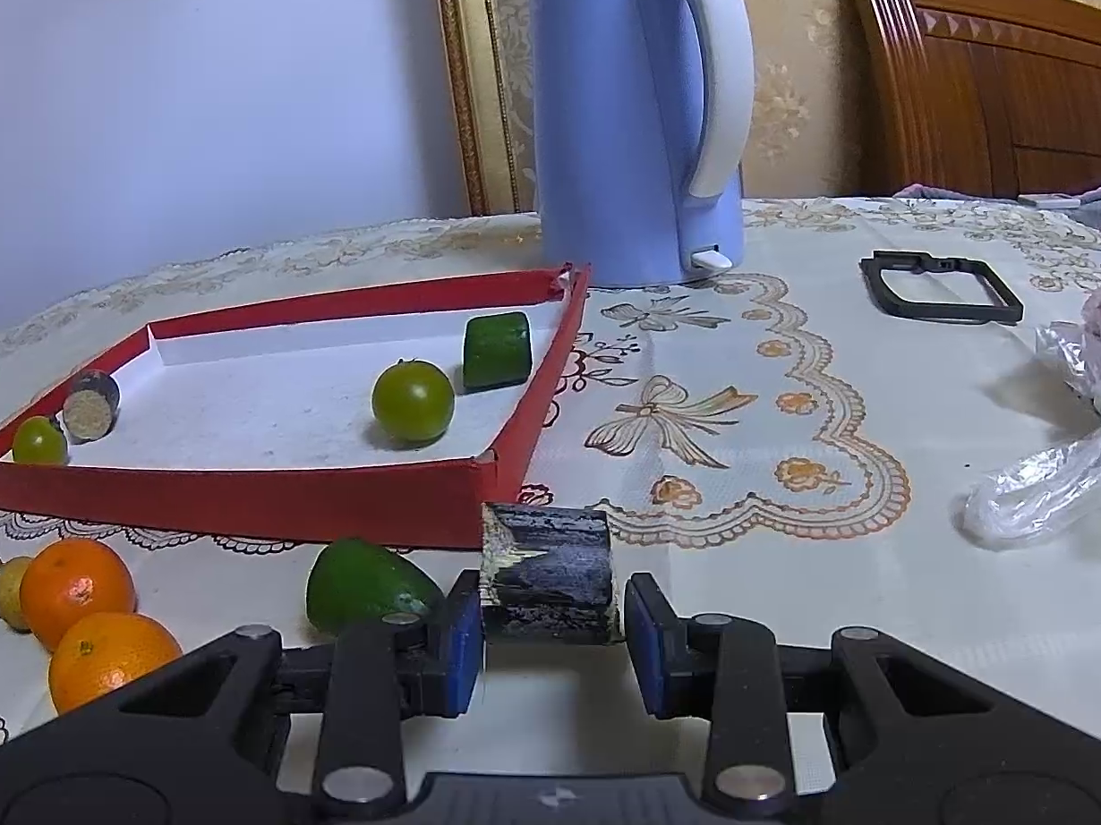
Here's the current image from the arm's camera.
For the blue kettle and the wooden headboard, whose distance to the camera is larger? I think the wooden headboard.
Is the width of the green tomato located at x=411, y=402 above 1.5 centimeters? Yep.
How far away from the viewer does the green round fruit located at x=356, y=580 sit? 15.5 centimeters.
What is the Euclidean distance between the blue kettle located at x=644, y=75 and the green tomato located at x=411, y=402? Straight line: 26.1 centimeters.
